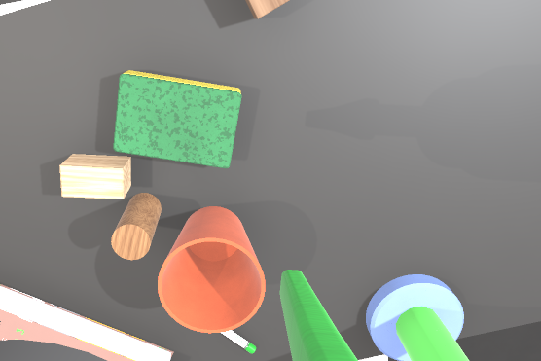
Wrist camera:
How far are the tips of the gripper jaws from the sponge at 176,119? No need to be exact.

approx. 26cm

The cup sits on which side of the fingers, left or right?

right

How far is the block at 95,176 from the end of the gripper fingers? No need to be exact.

approx. 26cm

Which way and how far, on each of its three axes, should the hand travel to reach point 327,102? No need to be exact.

13cm right, 2cm up, 29cm forward

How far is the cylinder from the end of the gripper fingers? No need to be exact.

approx. 23cm

